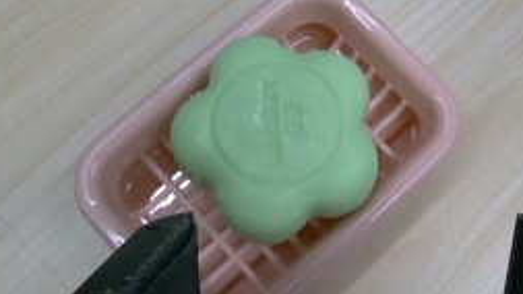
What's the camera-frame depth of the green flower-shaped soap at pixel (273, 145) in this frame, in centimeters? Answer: About 13 cm
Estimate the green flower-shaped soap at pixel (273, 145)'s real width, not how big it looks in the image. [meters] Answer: About 0.06 m
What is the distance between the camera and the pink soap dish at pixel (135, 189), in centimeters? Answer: About 16 cm
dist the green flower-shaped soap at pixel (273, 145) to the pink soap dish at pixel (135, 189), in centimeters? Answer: About 6 cm
